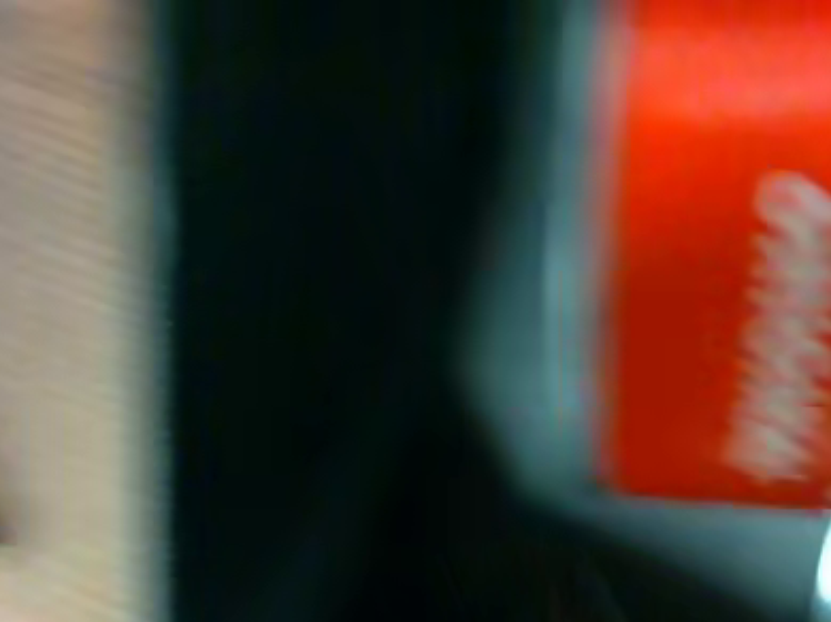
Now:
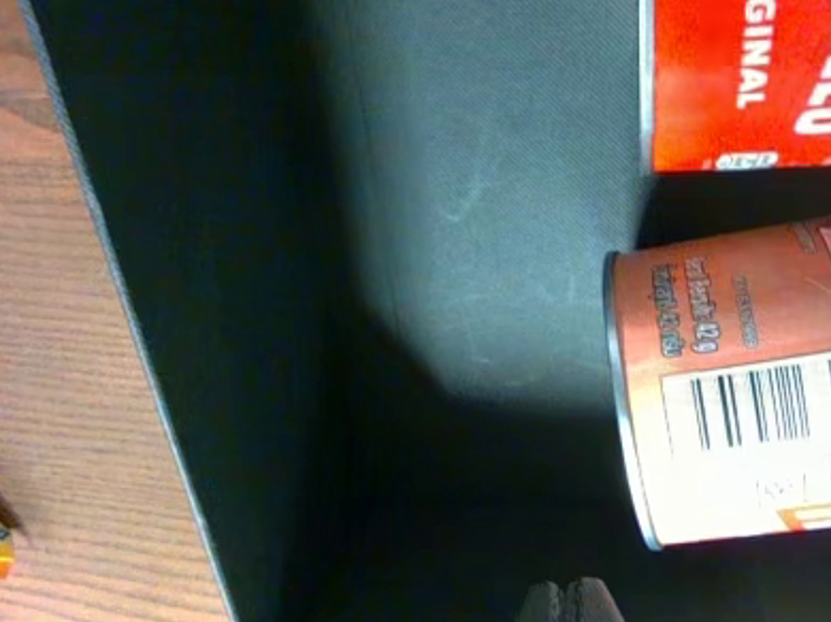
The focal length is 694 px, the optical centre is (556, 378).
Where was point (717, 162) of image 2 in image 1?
moved
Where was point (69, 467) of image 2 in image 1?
[87, 496]
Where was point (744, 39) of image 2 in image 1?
moved
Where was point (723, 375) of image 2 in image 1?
out of view
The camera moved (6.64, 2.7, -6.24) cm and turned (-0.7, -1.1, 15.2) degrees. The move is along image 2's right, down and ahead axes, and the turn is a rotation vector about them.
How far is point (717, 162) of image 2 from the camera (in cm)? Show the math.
In image 1: it moved, so can't triangulate
Depth ≈ 12.1 cm
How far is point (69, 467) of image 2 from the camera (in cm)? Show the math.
In image 1: (87, 496)
Lens distortion: small
Corrected for the turn = (87, 496) rotated by (0.7, 1.1, -15.2) degrees = (153, 601)
Shift in y = 601 - 467 = 134 px
Pixels from centre = 601 - 378 = 223 px
Depth = (focal length · move down - pixels from centre · move ahead) / shift = (694 · 2.7 - 223 · (-6.24)) / 134 = (1873.8 - (-1391.52)) / 134 = 3265.32 / 134 = 24.4 cm
